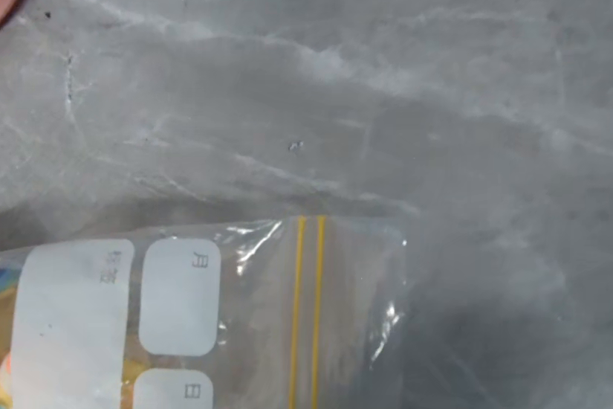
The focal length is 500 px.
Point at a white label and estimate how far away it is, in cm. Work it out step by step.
Location: (183, 262)
Endpoints: (141, 294), (219, 299)
Size in pixels = sqrt((219 - 141)^2 + (299 - 294)^2) = 78 px
True size: about 2.1 cm
Distance = focal length * true size / size in pixels = 500 * 2.1 / 78 = 13.5 cm
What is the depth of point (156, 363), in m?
0.131
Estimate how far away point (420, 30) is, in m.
0.131
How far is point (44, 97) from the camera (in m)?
0.163
